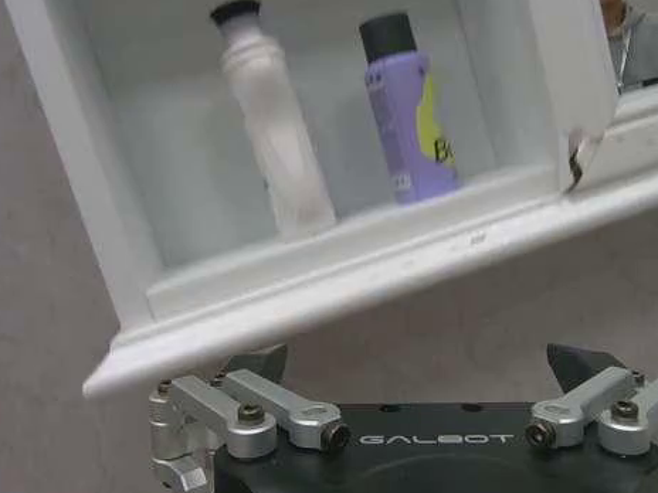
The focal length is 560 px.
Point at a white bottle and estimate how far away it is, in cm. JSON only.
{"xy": [255, 74], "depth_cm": 32.4}
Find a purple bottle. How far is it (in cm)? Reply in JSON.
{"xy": [397, 77], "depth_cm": 35.4}
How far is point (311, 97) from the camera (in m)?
0.412
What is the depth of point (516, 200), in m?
0.356
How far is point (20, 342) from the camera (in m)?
0.384
